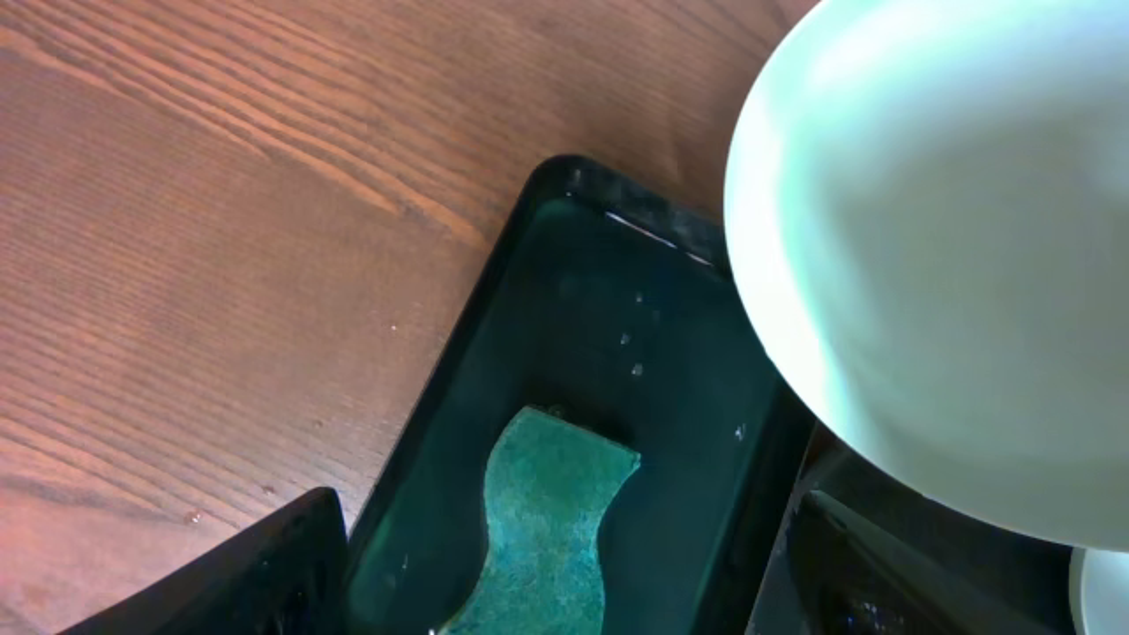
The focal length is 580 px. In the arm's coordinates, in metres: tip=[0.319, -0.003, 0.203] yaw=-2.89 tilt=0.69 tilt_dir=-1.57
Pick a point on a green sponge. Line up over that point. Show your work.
Green sponge: at (538, 530)
Going straight down, the gripper lands at: (485, 465)
Gap right in the picture ≈ 0.025 m
Gap up in the picture ≈ -0.030 m
Picture right, in the arm's axes = (cos(yaw), sin(yaw)) = (cos(-2.89), sin(-2.89)) = (-0.969, -0.249)
Picture up, in the arm's axes = (-sin(yaw), cos(yaw)) = (0.249, -0.969)
Move = gap right × picture right + gap up × picture up = 0.025 × (-0.969, -0.249) + (-0.030) × (0.249, -0.969) = (-0.032, 0.023) m
Goal = tip + move = (0.319, -0.003) + (-0.032, 0.023) = (0.287, 0.020) m
Distance to move = √((-0.032)² + 0.023²) = 0.039 m
Lined up already (within 0.02 m)? 0.039 ≥ 0.02, so no
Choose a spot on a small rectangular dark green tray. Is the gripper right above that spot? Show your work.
Small rectangular dark green tray: at (545, 300)
Going straight down, the gripper lands at: (485, 465)
Gap right in the picture ≈ 0.031 m
Gap up in the picture ≈ 0.088 m
Picture right, in the arm's axes = (cos(yaw), sin(yaw)) = (cos(-2.89), sin(-2.89)) = (-0.969, -0.249)
Picture up, in the arm's axes = (-sin(yaw), cos(yaw)) = (0.249, -0.969)
Move = gap right × picture right + gap up × picture up = 0.031 × (-0.969, -0.249) + 0.088 × (0.249, -0.969) = (-0.008, -0.093) m
Goal = tip + move = (0.319, -0.003) + (-0.008, -0.093) = (0.311, -0.096) m
Distance to move = √((-0.008)² + (-0.093)²) = 0.093 m
Lined up (within 0.02 m)? 0.093 ≥ 0.02, so no
